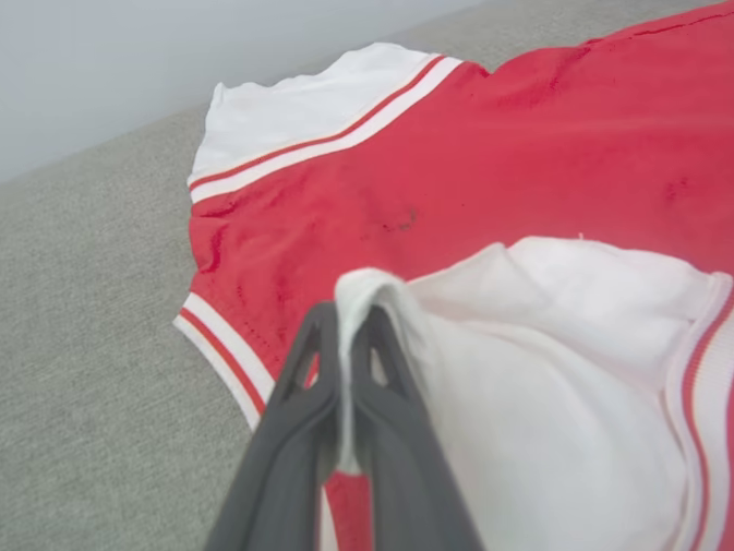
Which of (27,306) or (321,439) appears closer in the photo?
(321,439)

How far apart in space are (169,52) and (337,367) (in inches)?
18.88

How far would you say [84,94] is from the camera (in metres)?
0.470

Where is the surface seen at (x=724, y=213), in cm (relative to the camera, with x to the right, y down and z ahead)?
(15.2, -2.6, 22.0)

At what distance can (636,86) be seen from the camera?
0.284m

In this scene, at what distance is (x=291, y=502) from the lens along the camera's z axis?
66 mm

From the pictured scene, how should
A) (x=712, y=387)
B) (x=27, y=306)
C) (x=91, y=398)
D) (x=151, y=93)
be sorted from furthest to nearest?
(x=151, y=93), (x=27, y=306), (x=91, y=398), (x=712, y=387)

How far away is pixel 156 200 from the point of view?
28.5 centimetres

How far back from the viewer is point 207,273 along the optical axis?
23.5 cm

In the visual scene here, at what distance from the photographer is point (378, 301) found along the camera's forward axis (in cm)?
9.5

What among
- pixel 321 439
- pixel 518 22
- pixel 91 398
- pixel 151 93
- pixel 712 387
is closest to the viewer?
pixel 321 439

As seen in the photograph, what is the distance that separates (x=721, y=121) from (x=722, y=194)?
5.1 centimetres

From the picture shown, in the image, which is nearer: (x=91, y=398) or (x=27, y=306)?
(x=91, y=398)

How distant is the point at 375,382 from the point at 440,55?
283 mm

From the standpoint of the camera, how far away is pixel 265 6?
48.5cm

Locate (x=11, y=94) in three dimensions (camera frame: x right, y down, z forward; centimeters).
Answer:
(-30.0, -15.3, 44.5)

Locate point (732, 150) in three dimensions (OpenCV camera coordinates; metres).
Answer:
(0.171, -0.059, 0.243)

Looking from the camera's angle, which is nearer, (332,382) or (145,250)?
(332,382)

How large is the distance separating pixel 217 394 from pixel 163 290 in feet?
0.211

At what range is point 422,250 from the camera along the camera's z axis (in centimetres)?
22.7

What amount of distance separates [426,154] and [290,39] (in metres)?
0.315

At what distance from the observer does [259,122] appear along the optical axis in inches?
12.30
